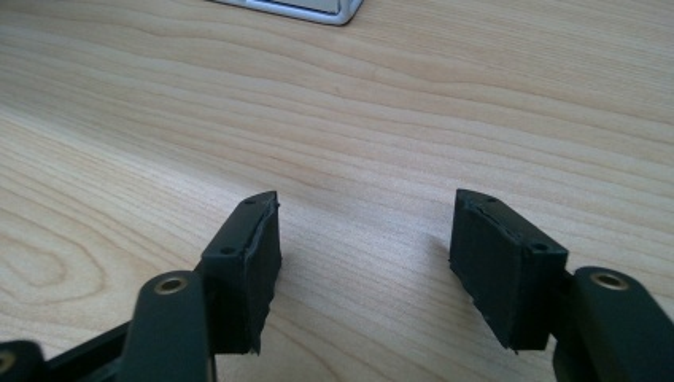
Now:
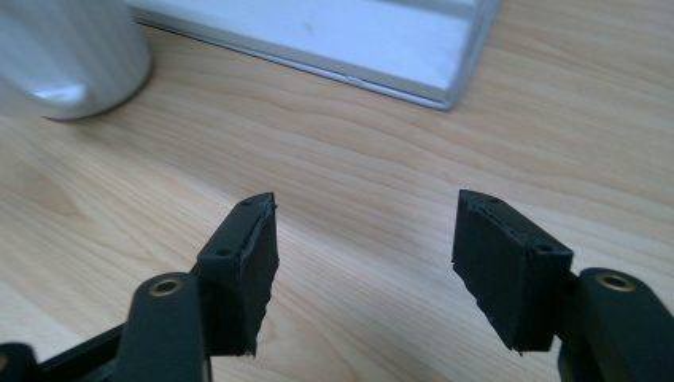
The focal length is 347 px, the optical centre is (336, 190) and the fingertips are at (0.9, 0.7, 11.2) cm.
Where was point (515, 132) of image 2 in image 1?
[419, 43]
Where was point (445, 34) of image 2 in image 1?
out of view
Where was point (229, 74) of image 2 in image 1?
[87, 1]
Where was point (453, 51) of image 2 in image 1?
out of view
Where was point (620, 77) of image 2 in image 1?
out of view
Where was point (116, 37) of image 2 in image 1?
out of view
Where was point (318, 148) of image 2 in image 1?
[188, 72]
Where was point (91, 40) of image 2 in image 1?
out of view
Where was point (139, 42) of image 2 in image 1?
out of view
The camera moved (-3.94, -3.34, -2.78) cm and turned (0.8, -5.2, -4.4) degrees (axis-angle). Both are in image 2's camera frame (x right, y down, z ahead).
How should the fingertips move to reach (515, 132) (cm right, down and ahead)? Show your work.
Match in image 1: (419, 43)
Lens distortion: small
Without the rotation = (419, 43) rotated by (-0.8, 5.2, 4.4) degrees = (464, 53)
Parallax in y = 53 - 132 = -79 px
Pixels from centre = 53 - 190 = -137 px
Depth = (focal length * move down - pixels from centre * move ahead) / parallax = (347 * (-3.34) - (-137) * (-2.78)) / (-79) = (-1158.98 - 380.86) / (-79) = -1539.84 / (-79) = 19.5 cm
Right of the camera = (x - centre x) * depth / focal length = (515 - 336) * 19.5 / 347 = 10.1 cm
Down from the camera = (y - centre y) * depth / focal length = (132 - 190) * 19.5 / 347 = -3.3 cm
From the fingertips = (right, down, depth) - fingertips = (10.1, -3.3, 19.5) - (0.9, 0.7, 11.2) = (9.2, -4.0, 8.3) cm
Would the fingertips close on that exact spot? no
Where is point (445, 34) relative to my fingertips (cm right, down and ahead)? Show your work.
Match in image 1: out of view, so can't triangulate
Depth by eye ≈ 21.1 cm
Right of the camera = (x - centre x) * depth / focal length = (445 - 336) * 21.1 / 347 = 6.6 cm
Down from the camera = (y - centre y) * depth / focal length = (34 - 190) * 21.1 / 347 = -9.5 cm
From the fingertips = (right, down, depth) - fingertips = (6.6, -9.5, 21.1) - (0.9, 0.7, 11.2) = (5.7, -10.2, 9.9) cm
Would the fingertips close on that exact spot? no
